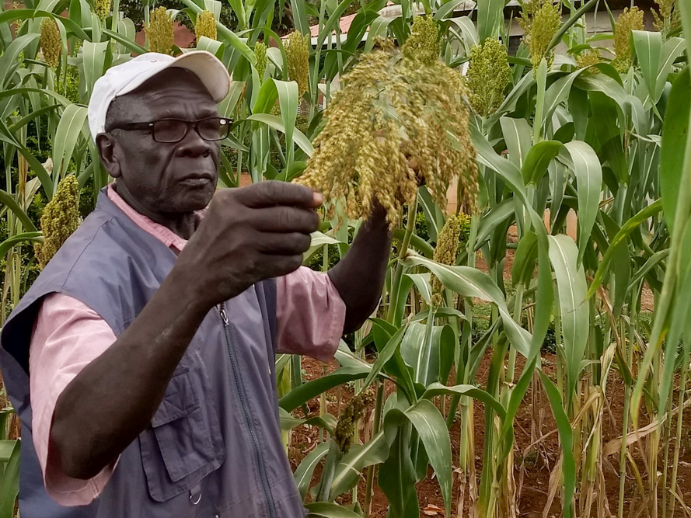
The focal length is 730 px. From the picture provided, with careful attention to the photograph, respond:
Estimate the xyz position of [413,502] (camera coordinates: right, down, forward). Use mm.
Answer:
(153, 546, 1628)

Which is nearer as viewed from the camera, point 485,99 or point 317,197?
point 317,197

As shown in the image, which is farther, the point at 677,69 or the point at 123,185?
the point at 677,69

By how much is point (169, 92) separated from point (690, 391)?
2442mm

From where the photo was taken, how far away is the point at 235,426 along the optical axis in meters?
1.13

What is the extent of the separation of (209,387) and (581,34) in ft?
7.33

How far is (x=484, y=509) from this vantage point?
66.3 inches

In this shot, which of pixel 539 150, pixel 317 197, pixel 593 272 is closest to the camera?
pixel 317 197

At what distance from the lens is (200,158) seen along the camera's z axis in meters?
1.09

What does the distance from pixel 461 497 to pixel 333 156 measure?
4.34 feet

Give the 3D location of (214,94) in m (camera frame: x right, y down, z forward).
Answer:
(-0.22, -0.28, 1.22)

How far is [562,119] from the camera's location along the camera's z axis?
86.5 inches

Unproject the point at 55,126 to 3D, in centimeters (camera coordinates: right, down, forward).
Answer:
(-82, -38, 205)

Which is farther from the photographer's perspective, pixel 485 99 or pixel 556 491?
pixel 556 491

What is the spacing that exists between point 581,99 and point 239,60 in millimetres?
939

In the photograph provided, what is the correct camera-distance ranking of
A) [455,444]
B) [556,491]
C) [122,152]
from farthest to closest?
[455,444] > [556,491] > [122,152]

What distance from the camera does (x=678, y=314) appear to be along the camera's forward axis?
20.2 inches

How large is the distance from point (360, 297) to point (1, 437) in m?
1.00

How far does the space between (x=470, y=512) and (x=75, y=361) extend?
132 centimetres

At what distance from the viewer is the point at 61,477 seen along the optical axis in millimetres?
919

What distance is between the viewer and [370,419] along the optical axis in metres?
2.43

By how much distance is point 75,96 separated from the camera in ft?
7.95

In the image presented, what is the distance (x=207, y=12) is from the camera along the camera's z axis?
1.84 m
